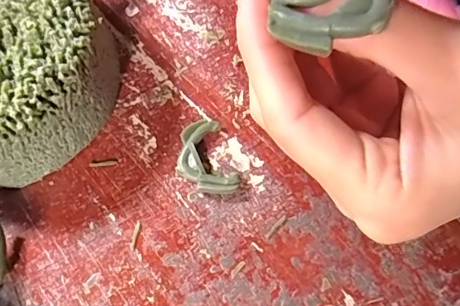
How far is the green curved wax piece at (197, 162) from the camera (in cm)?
20.1
